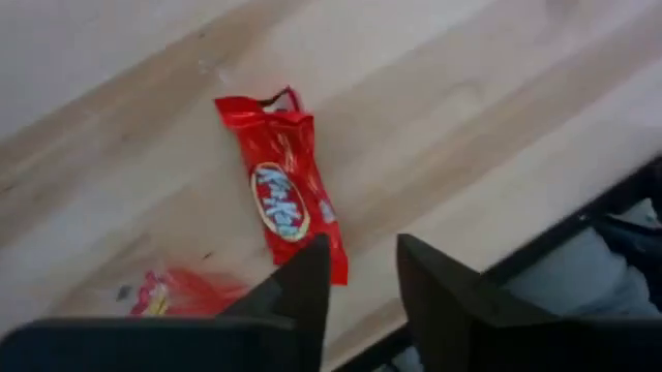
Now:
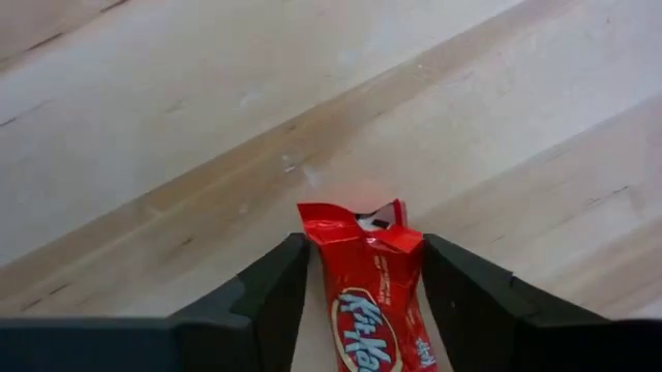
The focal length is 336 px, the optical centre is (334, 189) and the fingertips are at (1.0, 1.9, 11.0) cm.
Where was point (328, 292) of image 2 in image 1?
[246, 164]
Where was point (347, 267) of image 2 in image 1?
[258, 145]
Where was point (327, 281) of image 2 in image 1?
[244, 158]
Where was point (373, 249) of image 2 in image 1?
[276, 128]
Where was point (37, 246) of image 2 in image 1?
out of view
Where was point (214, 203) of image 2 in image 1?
[146, 101]
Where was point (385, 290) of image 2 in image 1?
[289, 162]
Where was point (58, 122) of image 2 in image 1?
out of view
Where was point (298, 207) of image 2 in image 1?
[215, 102]
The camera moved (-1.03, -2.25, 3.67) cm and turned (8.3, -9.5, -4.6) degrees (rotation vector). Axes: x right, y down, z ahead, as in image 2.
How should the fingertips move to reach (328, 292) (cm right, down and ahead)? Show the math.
Match in image 1: (246, 164)
Lens distortion: small
With the camera's turn undone = (246, 164) rotated by (-8.3, 9.5, 4.6) degrees = (304, 208)
Parallax in y = 208 - 292 = -84 px
Pixels from centre = 208 - 189 = 19 px
Depth = (focal length * move down - pixels from centre * move ahead) / parallax = (336 * (-2.25) - 19 * 3.67) / (-84) = (-756 - 69.73) / (-84) = -825.73 / (-84) = 9.8 cm
Right of the camera = (x - centre x) * depth / focal length = (328 - 334) * 9.8 / 336 = -0.2 cm
Down from the camera = (y - centre y) * depth / focal length = (292 - 189) * 9.8 / 336 = 3.0 cm
Offset = (right, down, depth) - fingertips = (-0.2, 3.0, 9.8) - (1.0, 1.9, 11.0) = (-1.2, 1.1, -1.2) cm
Between the fingers? yes
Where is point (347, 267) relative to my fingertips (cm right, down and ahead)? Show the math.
Match in image 1: (258, 145)
Lens distortion: small
With the camera's turn undone = (258, 145) rotated by (-8.3, 9.5, 4.6) degrees = (317, 191)
Parallax in y = 191 - 267 = -76 px
Pixels from centre = 191 - 189 = 2 px
Depth = (focal length * move down - pixels from centre * move ahead) / parallax = (336 * (-2.25) - 2 * 3.67) / (-76) = (-756 - 7.34) / (-76) = -763.34 / (-76) = 10.0 cm
Right of the camera = (x - centre x) * depth / focal length = (347 - 334) * 10.0 / 336 = 0.4 cm
Down from the camera = (y - centre y) * depth / focal length = (267 - 189) * 10.0 / 336 = 2.3 cm
Offset = (right, down, depth) - fingertips = (0.4, 2.3, 10.0) - (1.0, 1.9, 11.0) = (-0.6, 0.4, -1.0) cm
Between the fingers? yes
